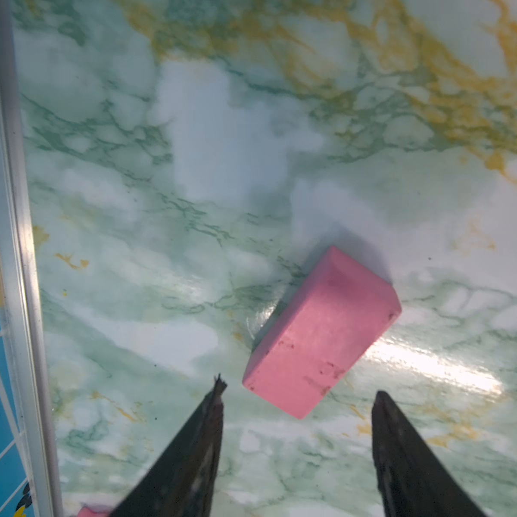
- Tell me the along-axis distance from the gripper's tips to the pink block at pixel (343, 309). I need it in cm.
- 1.1 cm.
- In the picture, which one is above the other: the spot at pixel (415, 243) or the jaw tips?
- The spot at pixel (415, 243).
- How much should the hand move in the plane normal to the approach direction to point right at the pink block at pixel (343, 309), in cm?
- 1.6 cm right, 2.9 cm up.
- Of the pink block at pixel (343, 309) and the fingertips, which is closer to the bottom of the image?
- The fingertips.
